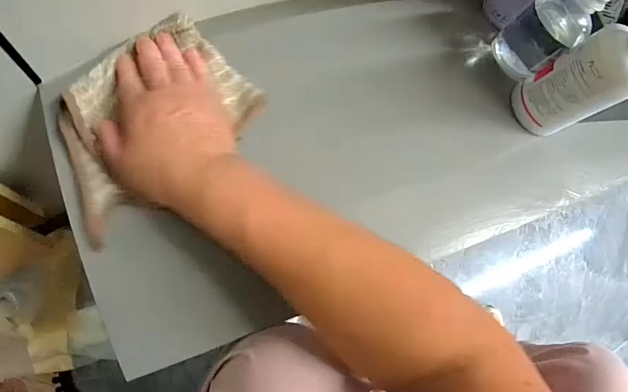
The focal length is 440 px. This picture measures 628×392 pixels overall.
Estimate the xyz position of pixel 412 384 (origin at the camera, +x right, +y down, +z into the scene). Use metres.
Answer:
(0.064, 0.118, 0.253)

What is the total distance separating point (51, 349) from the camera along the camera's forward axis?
0.60m

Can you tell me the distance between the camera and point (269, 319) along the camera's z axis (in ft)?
1.06

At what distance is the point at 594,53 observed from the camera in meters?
0.29

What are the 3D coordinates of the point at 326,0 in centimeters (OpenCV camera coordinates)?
(1.3, -20.6, 42.4)

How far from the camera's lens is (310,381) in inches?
10.89

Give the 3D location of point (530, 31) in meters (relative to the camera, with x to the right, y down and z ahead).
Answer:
(0.228, -0.189, 0.409)

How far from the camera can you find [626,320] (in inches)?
37.10

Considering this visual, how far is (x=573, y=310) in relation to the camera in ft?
2.92

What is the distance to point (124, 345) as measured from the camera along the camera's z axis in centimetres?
30.9

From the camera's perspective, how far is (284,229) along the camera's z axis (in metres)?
0.28

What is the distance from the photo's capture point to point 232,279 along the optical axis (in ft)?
1.07
